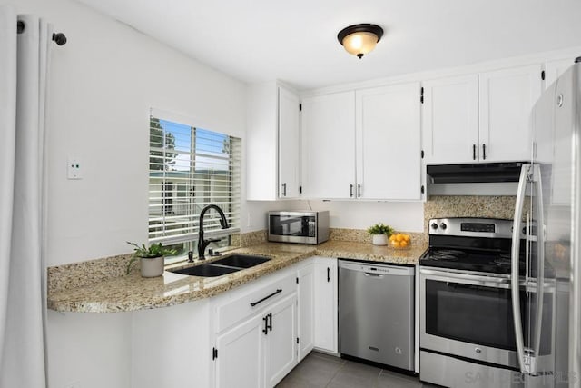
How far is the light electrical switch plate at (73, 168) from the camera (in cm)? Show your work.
Edge pixels: (74, 156), (74, 179)
Real size ≈ 12.1 cm
Size in the image = 179 - 156 = 23 px
Focal length ≈ 330 px
Depth = focal length * real size / size in the image = 330 * 12.1 / 23 = 173.6 cm
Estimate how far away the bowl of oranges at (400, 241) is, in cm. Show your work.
Edge pixels: (389, 240), (411, 240)
Real size ≈ 19.2 cm
Size in the image = 411 - 389 = 22 px
Depth = focal length * real size / size in the image = 330 * 19.2 / 22 = 288.0 cm
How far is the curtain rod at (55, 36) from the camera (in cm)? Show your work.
Edge pixels: (16, 26), (67, 40)
Real size ≈ 25.5 cm
Size in the image = sqrt((67 - 16)^2 + (40 - 26)^2) = 53 px
Depth = focal length * real size / size in the image = 330 * 25.5 / 53 = 158.8 cm
